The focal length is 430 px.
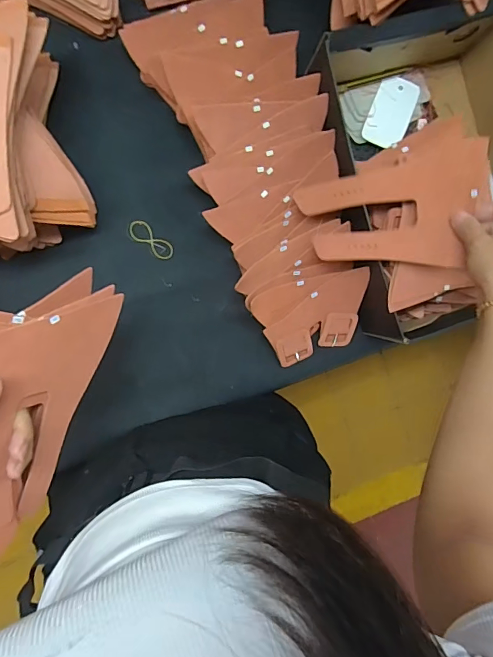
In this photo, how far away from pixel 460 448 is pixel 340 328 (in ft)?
0.748

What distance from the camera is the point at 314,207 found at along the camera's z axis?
1.562 ft

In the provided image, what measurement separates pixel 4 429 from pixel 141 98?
0.413 meters

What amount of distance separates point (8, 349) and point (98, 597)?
0.191 meters

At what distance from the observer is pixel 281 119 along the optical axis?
1.627ft

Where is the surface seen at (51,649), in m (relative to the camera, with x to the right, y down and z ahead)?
(-0.090, 0.149, 0.202)

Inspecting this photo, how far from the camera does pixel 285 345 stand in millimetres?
547

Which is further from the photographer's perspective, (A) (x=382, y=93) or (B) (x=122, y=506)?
(A) (x=382, y=93)

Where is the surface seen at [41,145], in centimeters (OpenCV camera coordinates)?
(-20.5, -18.3, 43.4)

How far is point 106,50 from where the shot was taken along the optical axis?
20.34 inches

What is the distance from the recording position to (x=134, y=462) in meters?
0.420

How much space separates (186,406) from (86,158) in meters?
0.330

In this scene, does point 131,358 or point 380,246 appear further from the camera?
point 131,358

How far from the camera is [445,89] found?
1.930 feet

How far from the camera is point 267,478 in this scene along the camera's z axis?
0.406 meters

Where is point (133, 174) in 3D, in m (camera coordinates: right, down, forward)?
(-0.140, -0.192, 0.539)

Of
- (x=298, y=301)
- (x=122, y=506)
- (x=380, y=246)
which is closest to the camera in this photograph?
(x=122, y=506)

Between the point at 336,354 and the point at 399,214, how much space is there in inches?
7.91

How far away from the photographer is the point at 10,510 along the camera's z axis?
0.362 meters

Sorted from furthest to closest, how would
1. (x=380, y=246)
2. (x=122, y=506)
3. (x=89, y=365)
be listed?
(x=380, y=246) → (x=89, y=365) → (x=122, y=506)

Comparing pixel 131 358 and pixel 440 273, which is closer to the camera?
pixel 440 273

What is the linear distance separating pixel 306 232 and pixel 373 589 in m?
0.390

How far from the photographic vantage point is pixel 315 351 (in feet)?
1.893
